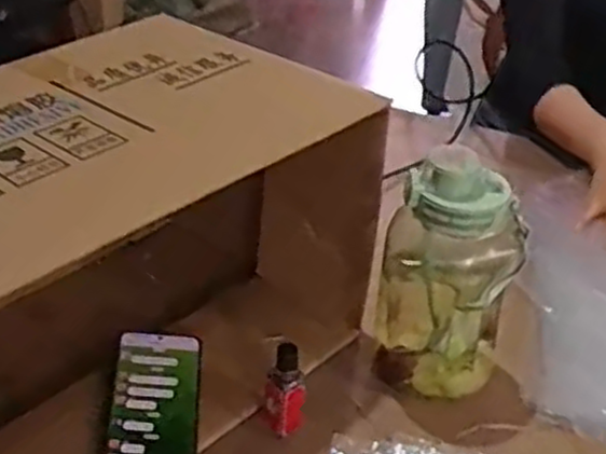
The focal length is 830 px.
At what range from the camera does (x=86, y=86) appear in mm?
658

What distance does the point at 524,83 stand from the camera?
4.161 ft

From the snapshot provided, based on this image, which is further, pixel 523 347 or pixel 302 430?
pixel 523 347

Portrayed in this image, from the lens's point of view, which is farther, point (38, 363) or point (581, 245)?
point (581, 245)

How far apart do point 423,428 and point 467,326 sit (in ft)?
0.320

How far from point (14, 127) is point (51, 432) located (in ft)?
0.790

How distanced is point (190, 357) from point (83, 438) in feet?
0.403

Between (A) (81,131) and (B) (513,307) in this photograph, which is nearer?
(A) (81,131)

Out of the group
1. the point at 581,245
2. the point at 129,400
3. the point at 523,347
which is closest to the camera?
the point at 129,400

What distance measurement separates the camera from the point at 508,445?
2.254 ft

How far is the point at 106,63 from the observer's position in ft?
2.335

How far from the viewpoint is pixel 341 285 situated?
766 millimetres

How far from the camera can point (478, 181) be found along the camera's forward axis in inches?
25.77

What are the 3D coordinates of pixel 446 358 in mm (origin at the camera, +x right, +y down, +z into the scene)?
(120, 111, 702)

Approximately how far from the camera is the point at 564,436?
2.281ft

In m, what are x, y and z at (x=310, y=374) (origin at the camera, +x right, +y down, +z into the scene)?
(0.006, 0.133, 0.743)

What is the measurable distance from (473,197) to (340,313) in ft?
0.609

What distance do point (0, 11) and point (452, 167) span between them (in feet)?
6.903

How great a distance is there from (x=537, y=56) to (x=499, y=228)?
0.655 meters

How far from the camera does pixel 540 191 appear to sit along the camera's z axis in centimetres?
100.5

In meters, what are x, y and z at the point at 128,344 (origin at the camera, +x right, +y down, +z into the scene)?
(-0.152, 0.103, 0.709)

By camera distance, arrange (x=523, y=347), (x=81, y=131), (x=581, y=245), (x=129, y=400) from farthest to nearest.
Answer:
(x=581, y=245) → (x=523, y=347) → (x=129, y=400) → (x=81, y=131)

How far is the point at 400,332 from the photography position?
2.604ft
